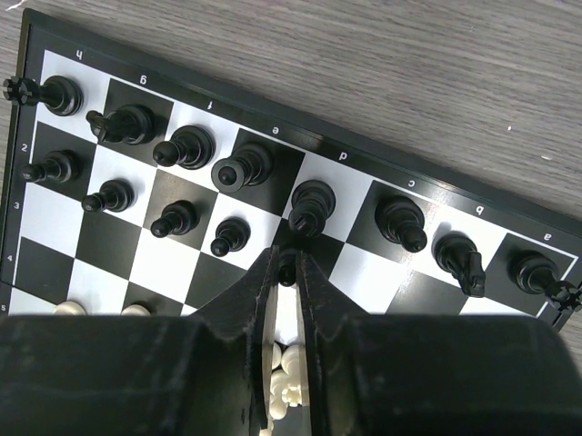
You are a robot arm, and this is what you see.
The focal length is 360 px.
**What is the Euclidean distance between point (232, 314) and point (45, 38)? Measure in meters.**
0.161

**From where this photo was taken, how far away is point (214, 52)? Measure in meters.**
0.165

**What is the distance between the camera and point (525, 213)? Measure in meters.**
0.150

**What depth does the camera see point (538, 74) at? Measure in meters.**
0.150

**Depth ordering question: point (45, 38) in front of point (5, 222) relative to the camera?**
yes

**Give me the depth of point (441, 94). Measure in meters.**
0.157

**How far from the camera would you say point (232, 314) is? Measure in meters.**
0.080

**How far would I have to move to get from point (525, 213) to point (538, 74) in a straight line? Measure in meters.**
0.060

